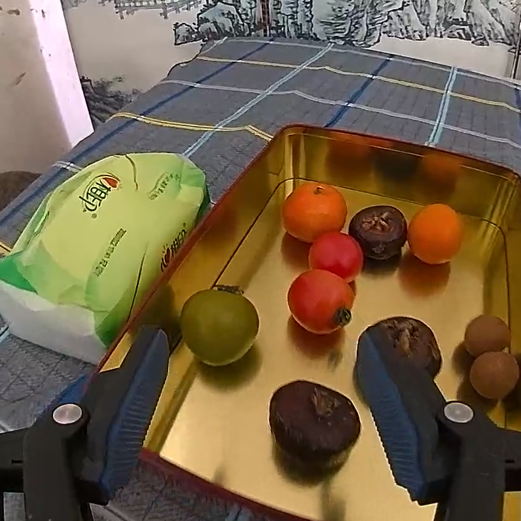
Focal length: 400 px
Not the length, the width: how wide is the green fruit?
3.7 cm
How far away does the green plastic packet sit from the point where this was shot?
18.7 cm
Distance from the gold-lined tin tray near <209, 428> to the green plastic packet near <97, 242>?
10.6 cm
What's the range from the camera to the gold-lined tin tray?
17.4 cm
